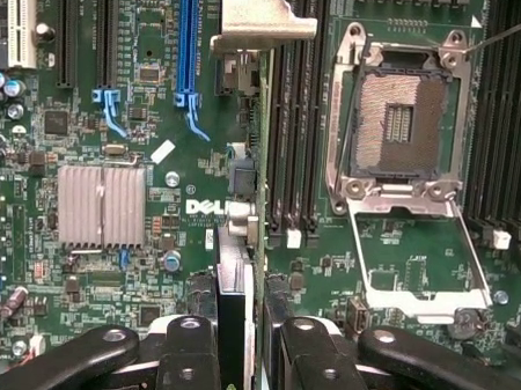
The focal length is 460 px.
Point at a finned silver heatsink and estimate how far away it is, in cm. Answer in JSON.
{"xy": [101, 198], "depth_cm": 23.9}
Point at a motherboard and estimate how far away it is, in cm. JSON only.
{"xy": [301, 102], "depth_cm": 24.0}
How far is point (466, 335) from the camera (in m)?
0.263
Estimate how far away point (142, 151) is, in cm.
24.2
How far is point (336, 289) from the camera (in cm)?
26.1
